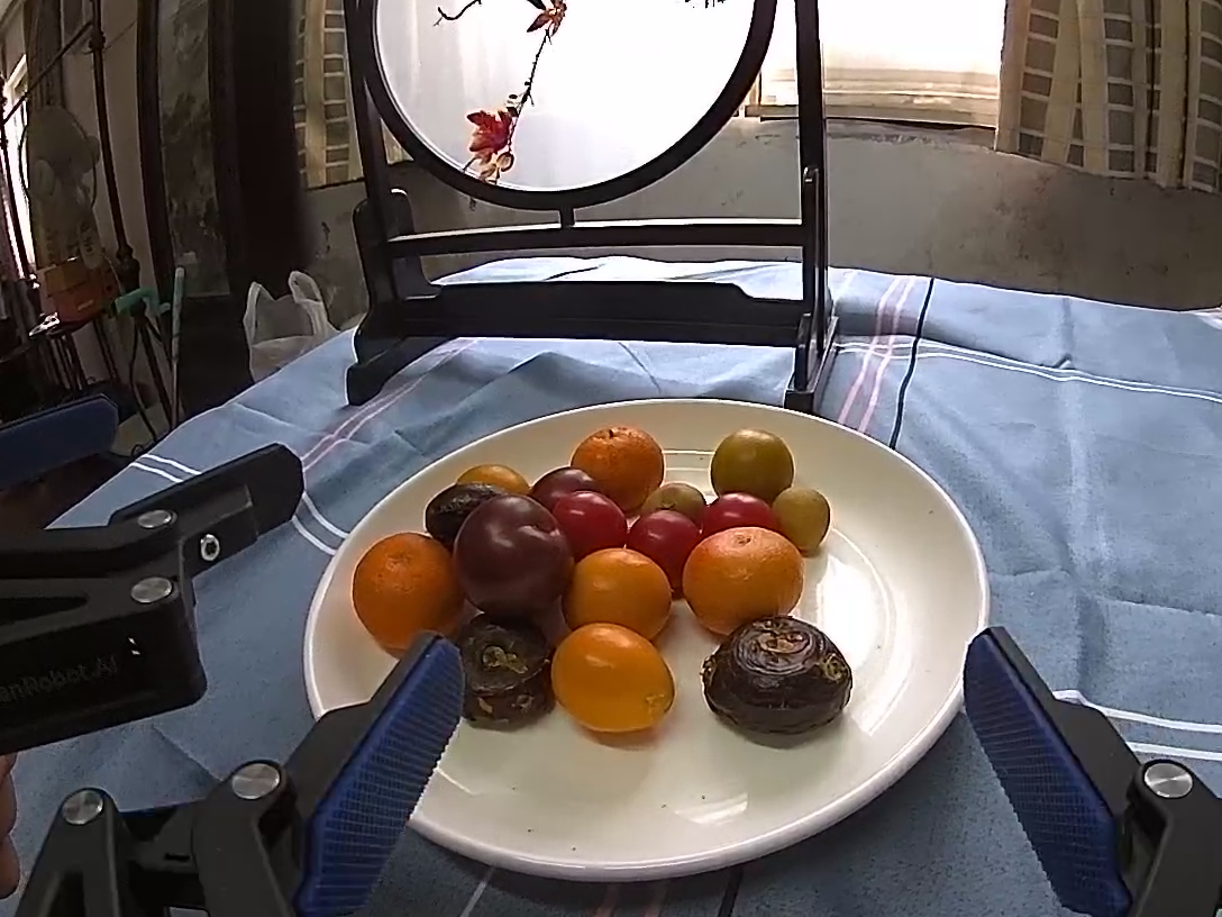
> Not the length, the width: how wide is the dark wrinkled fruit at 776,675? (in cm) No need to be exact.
5 centimetres.
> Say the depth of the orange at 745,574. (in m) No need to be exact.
0.23 metres.
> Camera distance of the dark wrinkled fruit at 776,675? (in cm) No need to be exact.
20 centimetres.
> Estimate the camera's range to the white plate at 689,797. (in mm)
189 millimetres.
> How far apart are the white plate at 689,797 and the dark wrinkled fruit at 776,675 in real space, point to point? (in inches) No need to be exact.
2 inches.
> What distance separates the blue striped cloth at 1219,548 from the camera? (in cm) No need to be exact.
27 centimetres.
